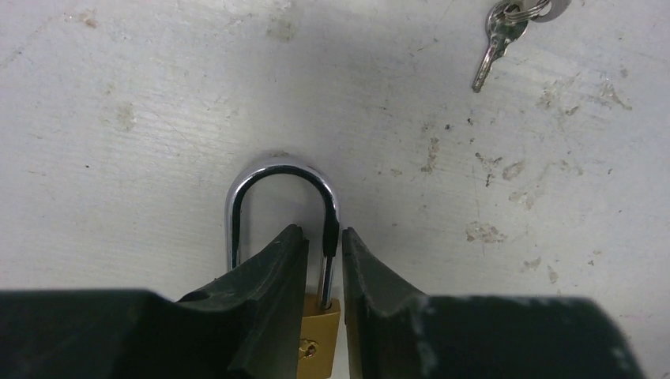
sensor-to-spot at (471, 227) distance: 15.9 centimeters
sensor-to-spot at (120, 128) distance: 12.6 centimeters
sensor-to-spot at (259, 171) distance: 13.6 centimeters
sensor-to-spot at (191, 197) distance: 14.0 centimeters
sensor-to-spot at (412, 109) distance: 13.3 centimeters
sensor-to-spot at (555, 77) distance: 13.3 centimeters
